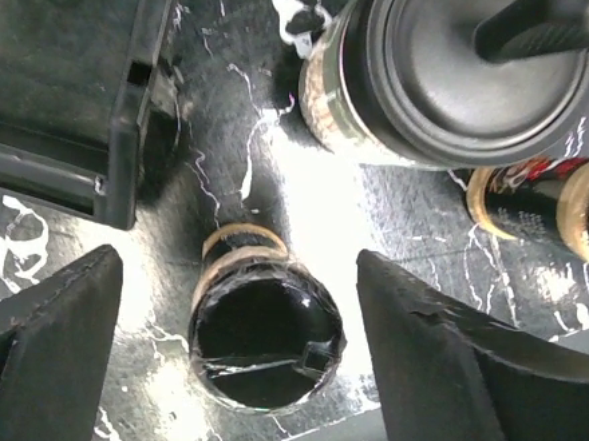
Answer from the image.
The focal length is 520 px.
The z-distance from the camera to the surface at (x=560, y=163) is 20 cm.
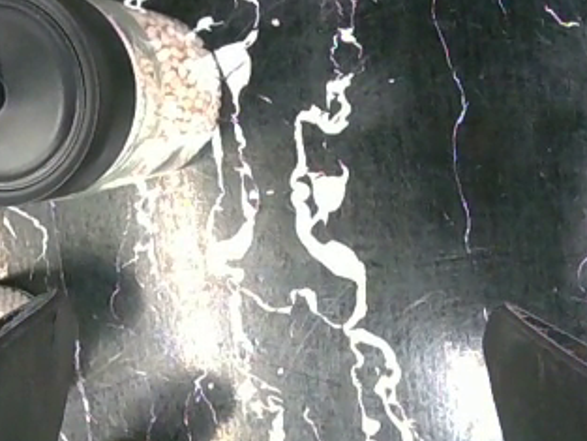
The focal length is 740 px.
The z-distance from the camera to the surface at (x=445, y=393) is 29 cm.
